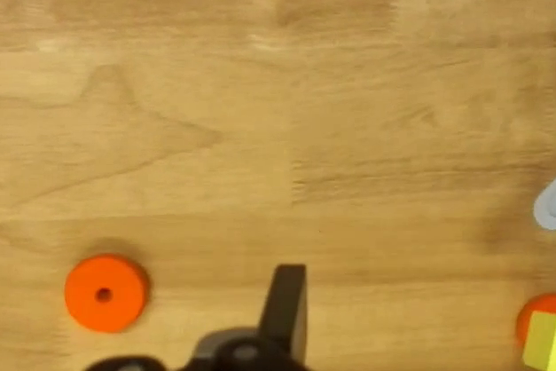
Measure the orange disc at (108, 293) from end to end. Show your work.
Real span ~ 3.7 cm
Endpoints: (65, 293), (147, 293)
Span in the image = 147 - 65 = 82 px
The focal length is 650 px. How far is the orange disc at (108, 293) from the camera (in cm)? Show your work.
Distance = focal length * real span / span in the image = 650 * 3.7 / 82 = 29.3 cm
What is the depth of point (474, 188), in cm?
33.6
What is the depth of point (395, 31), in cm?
31.9
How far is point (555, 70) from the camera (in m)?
0.334
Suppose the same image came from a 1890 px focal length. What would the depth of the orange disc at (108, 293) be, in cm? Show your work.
Distance = focal length * real span / span in the image = 1890 * 3.7 / 82 = 85.3 cm
